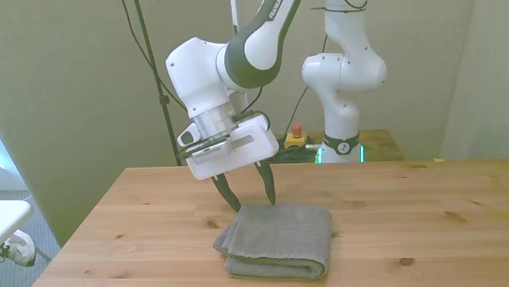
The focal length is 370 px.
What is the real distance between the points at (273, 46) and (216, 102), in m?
0.146
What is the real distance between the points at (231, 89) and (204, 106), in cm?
7.4
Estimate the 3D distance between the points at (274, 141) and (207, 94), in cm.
15.2
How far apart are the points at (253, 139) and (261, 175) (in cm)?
7.9
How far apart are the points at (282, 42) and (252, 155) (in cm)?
21.3
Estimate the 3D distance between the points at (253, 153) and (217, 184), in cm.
12.2
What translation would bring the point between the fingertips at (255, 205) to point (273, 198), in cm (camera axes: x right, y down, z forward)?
3.9, -1.5, -2.6
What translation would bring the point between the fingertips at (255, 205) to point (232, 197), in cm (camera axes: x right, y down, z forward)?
-5.0, -1.8, 0.0
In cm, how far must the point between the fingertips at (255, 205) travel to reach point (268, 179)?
7.4
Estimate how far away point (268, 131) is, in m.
0.707
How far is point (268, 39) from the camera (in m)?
0.636
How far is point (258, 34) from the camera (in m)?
0.629
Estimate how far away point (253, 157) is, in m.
0.719
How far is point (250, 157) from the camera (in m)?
0.721
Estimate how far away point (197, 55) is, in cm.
66.4
